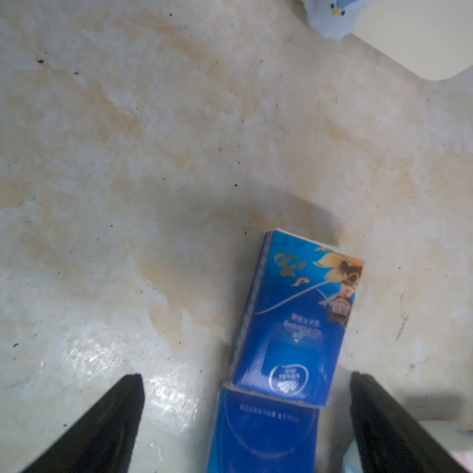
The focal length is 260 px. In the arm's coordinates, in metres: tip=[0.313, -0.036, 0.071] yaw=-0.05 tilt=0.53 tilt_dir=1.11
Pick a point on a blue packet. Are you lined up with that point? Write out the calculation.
Blue packet: at (294, 319)
Spot straight below the gripper: (236, 349)
Gap right in the picture ≈ 0.027 m
Gap up in the picture ≈ 0.013 m
Picture right, in the arm's axes = (cos(yaw), sin(yaw)) = (cos(-0.05), sin(-0.05)) = (0.999, -0.050)
Picture up, in the arm's axes = (-sin(yaw), cos(yaw)) = (0.050, 0.999)
Move = gap right × picture right + gap up × picture up = 0.027 × (0.999, -0.050) + 0.013 × (0.050, 0.999) = (0.028, 0.012) m
Goal = tip + move = (0.313, -0.036) + (0.028, 0.012) = (0.341, -0.024) m
Distance to move = √(0.028² + 0.012²) = 0.030 m
Lined up (within 0.02 m)? 0.030 ≥ 0.02, so no
